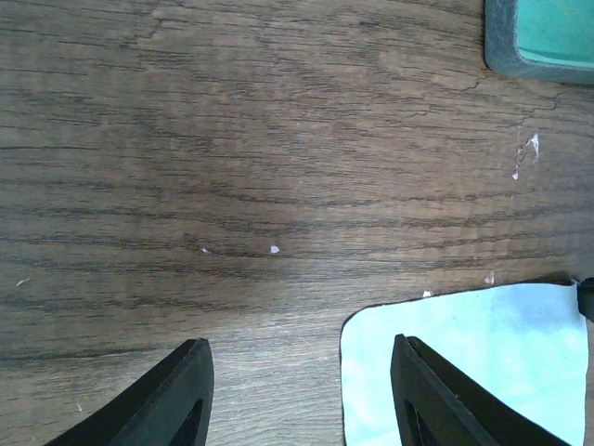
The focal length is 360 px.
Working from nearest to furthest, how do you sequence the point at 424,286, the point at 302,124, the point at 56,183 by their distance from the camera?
the point at 56,183 < the point at 302,124 < the point at 424,286

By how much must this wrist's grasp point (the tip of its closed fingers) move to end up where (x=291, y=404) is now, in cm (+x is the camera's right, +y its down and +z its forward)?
(-0.4, 3.3, 4.3)

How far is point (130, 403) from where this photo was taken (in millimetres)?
61

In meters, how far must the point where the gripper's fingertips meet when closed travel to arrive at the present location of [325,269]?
0.047

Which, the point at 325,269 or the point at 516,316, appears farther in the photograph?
the point at 516,316

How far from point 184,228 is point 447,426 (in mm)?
94

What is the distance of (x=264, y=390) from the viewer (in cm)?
13.4

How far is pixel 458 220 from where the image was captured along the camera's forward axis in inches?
6.06

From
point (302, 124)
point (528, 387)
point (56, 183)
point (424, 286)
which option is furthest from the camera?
point (528, 387)

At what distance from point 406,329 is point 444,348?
0.022 meters

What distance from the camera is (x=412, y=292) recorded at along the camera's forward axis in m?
0.150

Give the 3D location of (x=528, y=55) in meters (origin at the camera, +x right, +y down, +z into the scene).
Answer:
(0.089, -0.067, 0.141)

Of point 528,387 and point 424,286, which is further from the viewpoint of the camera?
point 528,387

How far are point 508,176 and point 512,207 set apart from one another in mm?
14

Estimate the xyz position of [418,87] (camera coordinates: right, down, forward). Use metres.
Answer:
(0.046, -0.055, 0.143)

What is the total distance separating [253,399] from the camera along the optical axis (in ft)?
0.438

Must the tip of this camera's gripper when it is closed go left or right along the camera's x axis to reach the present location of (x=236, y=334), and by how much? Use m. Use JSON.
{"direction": "left", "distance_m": 0.024}

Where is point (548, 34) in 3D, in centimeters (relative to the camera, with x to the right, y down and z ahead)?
(10.9, -8.4, 15.8)

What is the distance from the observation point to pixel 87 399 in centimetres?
11.7

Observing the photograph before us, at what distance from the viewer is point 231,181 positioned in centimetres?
12.5

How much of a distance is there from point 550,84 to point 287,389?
0.175 metres

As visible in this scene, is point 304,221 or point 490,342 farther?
point 490,342

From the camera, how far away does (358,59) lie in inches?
5.29

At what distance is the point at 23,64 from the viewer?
0.342 ft

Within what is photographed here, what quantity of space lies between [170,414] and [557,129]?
0.191m

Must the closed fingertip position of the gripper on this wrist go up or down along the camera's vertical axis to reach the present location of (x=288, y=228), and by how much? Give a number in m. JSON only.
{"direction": "up", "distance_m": 0.034}

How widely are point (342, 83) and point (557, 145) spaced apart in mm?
110
